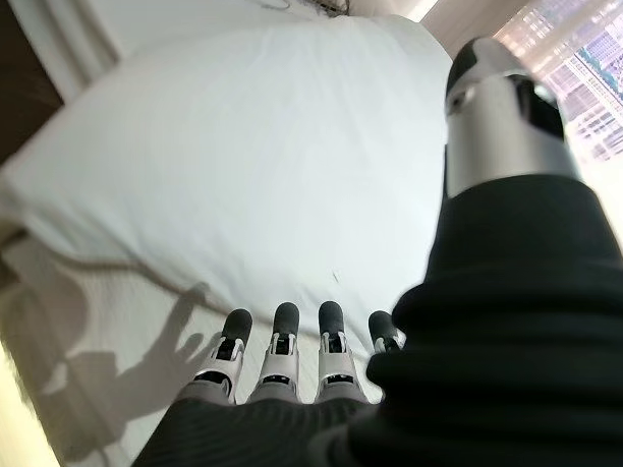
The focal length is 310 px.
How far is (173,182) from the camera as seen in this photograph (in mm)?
297

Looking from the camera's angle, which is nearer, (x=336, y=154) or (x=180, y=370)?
(x=180, y=370)

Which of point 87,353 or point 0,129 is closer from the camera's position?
point 87,353

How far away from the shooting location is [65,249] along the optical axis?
28.6cm

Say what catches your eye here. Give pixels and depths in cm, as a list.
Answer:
- big pillow [237,183]: 32.1 cm

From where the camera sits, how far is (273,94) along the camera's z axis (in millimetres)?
394

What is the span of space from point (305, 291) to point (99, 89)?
283mm

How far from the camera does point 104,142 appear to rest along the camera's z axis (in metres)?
0.29

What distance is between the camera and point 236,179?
0.32 metres

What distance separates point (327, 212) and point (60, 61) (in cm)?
50.1

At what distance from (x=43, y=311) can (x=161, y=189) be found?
0.531ft

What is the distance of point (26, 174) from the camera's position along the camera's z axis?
27.7 centimetres

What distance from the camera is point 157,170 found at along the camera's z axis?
11.61 inches

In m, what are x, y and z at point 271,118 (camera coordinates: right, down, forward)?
(-0.048, -0.137, 0.371)

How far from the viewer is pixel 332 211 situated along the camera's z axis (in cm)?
35.0

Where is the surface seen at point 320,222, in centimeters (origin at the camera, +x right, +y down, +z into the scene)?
(0.9, -1.2, 33.6)

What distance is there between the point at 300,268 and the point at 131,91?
0.25 metres
